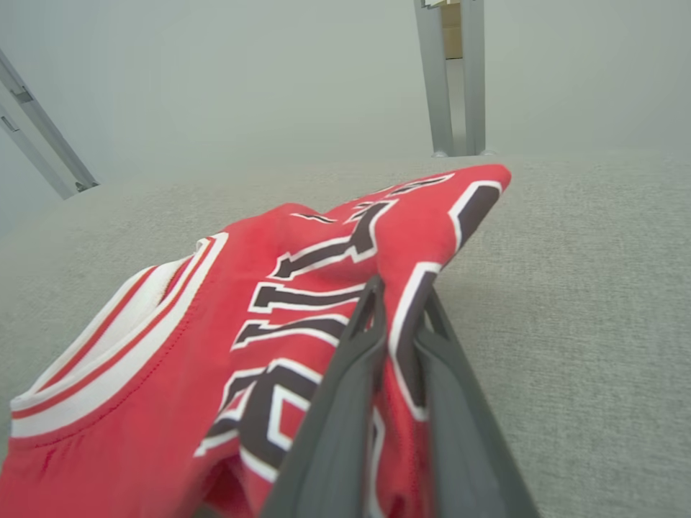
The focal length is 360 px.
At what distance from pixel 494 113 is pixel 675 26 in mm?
255

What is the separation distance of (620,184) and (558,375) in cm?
18.1

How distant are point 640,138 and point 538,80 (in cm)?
18.8

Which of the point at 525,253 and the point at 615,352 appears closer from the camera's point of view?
the point at 615,352

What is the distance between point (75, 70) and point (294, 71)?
0.509 m

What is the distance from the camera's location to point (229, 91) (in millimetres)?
703

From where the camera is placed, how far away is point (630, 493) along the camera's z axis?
0.114 meters

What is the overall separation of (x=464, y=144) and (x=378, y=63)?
20.4 cm

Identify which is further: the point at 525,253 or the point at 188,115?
the point at 188,115

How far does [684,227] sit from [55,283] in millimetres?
524

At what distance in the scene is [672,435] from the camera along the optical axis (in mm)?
121

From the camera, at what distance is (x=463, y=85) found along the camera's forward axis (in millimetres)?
558

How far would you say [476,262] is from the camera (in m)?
0.217

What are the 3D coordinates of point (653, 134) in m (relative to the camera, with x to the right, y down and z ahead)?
(0.476, -0.194, 0.489)

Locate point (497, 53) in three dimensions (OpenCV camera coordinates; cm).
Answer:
(22.8, -31.0, 50.6)

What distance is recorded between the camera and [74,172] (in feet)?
3.243

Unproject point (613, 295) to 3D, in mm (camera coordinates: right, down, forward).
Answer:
(142, 19, 172)

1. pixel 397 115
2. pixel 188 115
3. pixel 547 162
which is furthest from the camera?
pixel 188 115

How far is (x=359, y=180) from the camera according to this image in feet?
1.236

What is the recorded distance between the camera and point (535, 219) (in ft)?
0.769

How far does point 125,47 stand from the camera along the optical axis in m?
0.710

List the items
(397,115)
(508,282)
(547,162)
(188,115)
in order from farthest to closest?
(188,115), (397,115), (547,162), (508,282)
